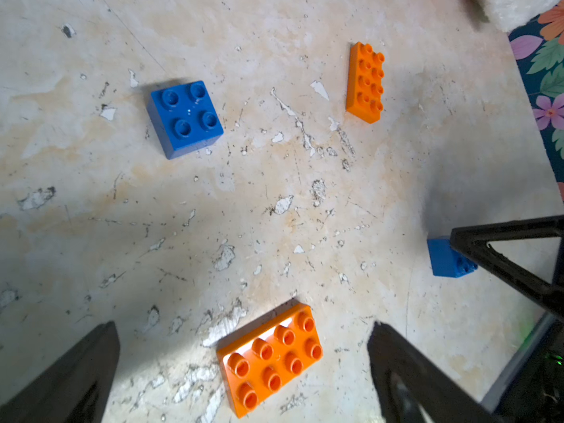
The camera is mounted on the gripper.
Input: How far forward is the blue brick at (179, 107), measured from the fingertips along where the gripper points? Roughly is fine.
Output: around 9cm
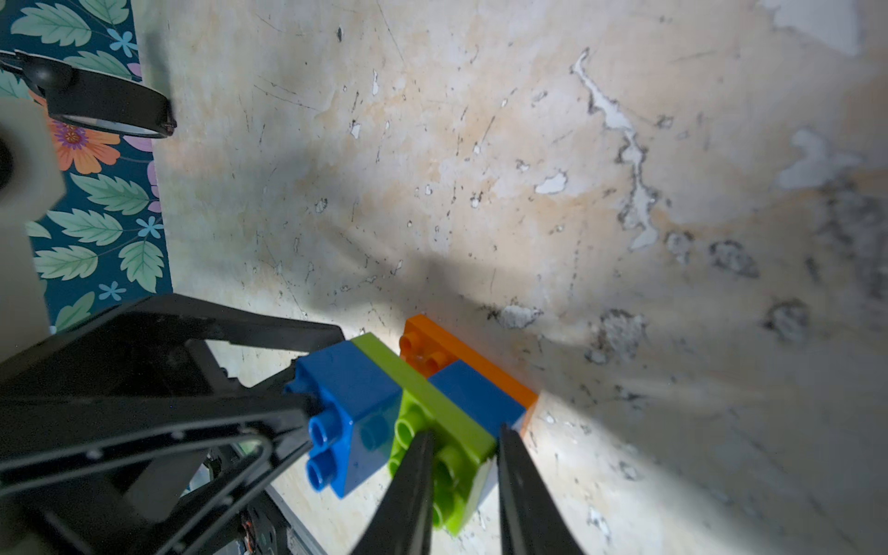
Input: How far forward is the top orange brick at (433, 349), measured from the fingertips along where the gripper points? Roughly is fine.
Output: around 4cm
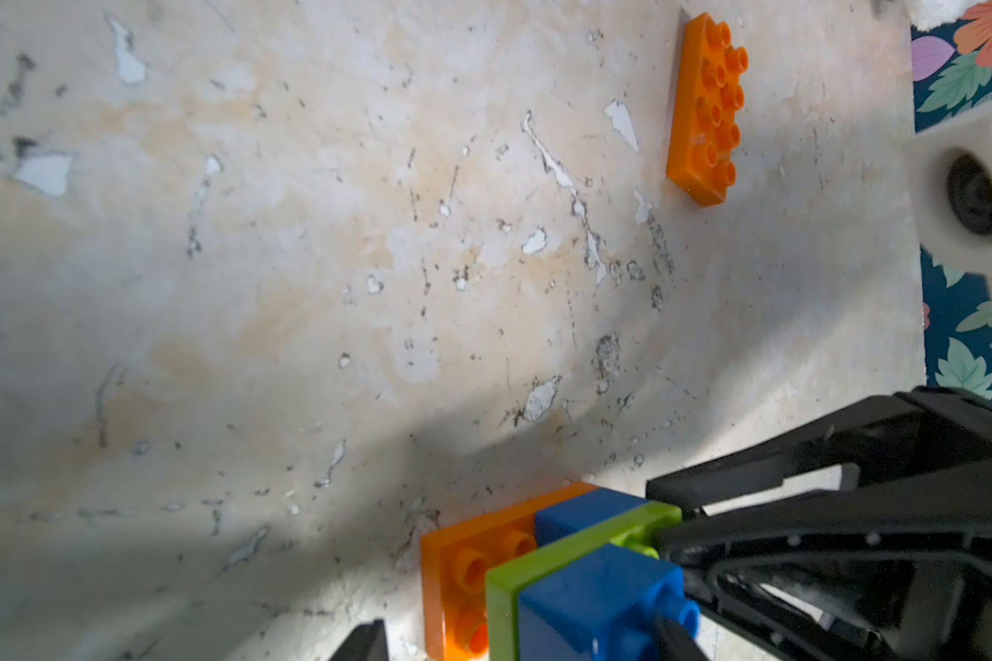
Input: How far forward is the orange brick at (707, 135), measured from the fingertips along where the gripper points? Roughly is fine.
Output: around 13cm
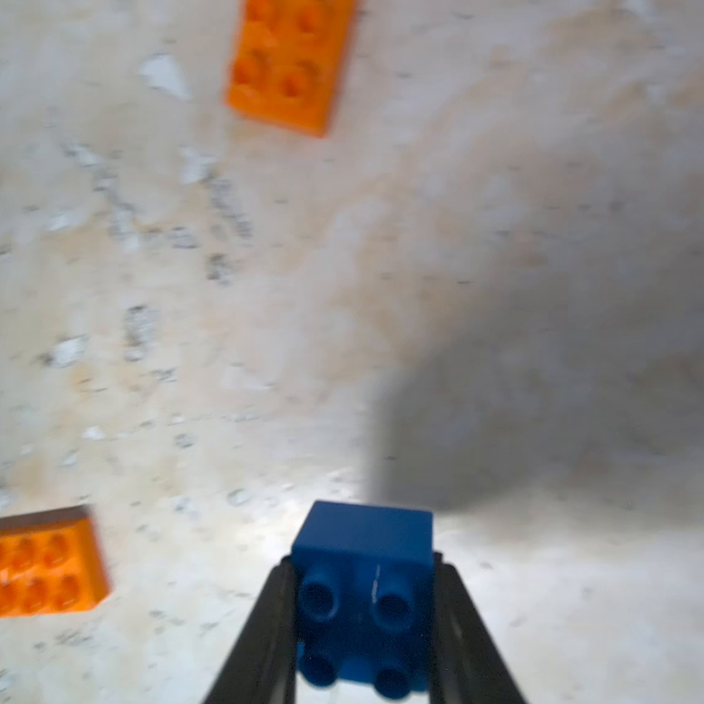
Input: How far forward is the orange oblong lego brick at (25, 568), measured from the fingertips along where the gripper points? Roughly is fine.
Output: around 5cm
